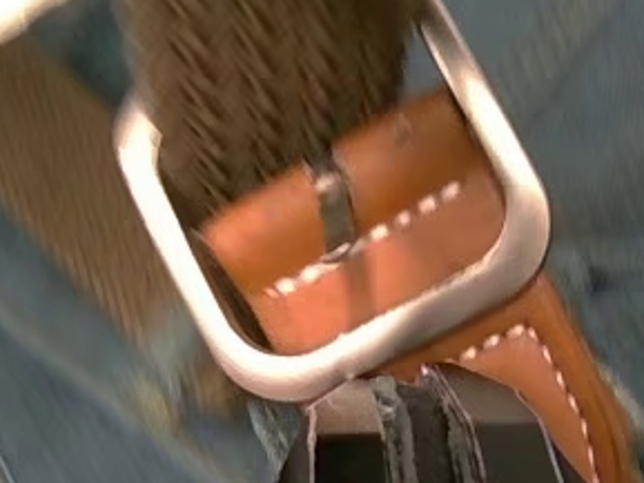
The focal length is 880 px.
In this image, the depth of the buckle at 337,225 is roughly 0.107 m.
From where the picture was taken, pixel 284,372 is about 0.105 m away.
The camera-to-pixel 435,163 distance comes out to 0.108 m.
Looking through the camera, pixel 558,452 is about 0.074 m away.
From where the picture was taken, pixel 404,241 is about 0.105 m away.
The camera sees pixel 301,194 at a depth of 0.109 m.
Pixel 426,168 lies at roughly 0.108 m from the camera.
